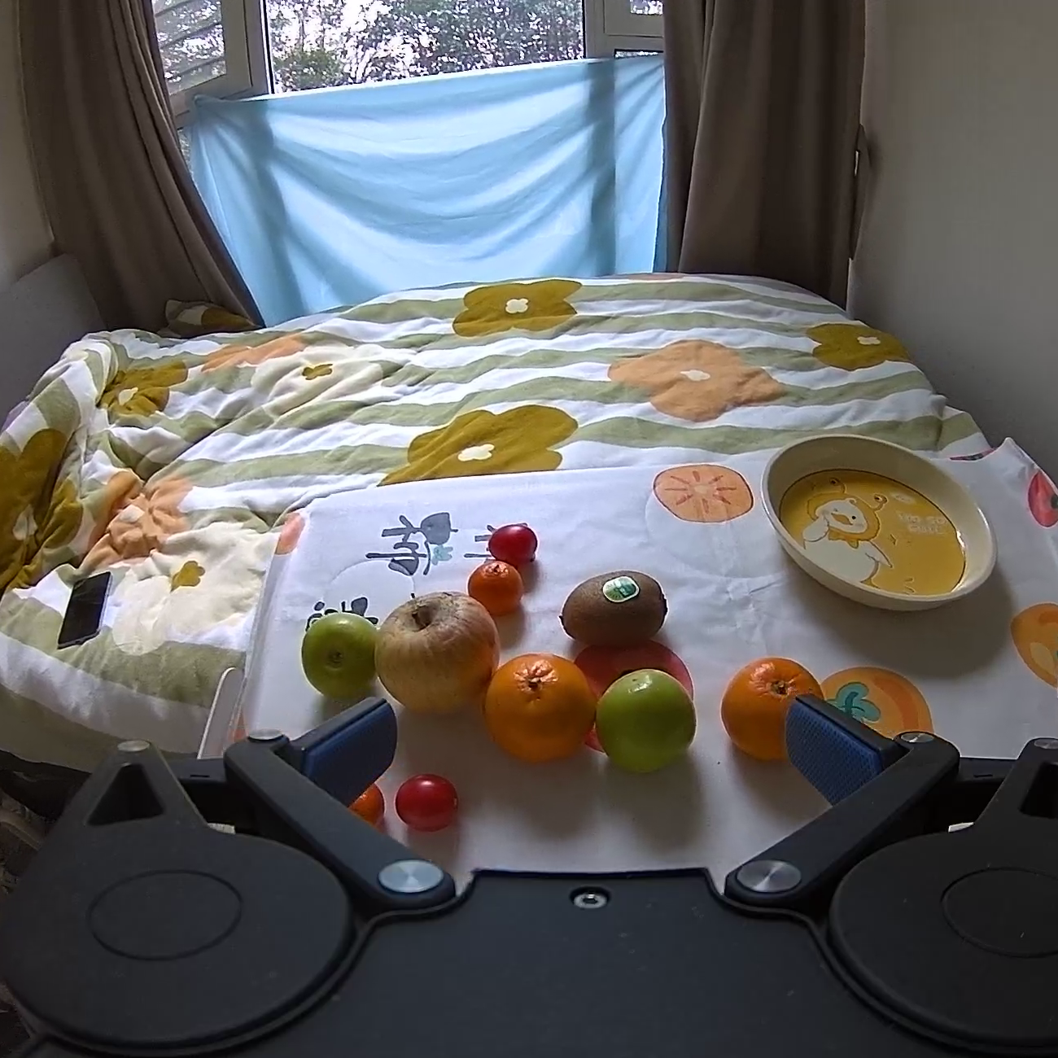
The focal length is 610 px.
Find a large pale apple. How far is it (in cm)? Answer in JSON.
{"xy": [435, 652], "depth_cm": 30.9}
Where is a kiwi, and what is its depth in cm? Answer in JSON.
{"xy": [621, 608], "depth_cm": 36.2}
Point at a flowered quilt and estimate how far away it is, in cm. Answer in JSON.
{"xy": [155, 461], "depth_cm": 87.3}
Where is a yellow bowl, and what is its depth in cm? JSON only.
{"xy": [874, 456], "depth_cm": 49.0}
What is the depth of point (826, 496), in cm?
47.5
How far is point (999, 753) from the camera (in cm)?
30.8
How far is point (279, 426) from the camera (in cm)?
93.8
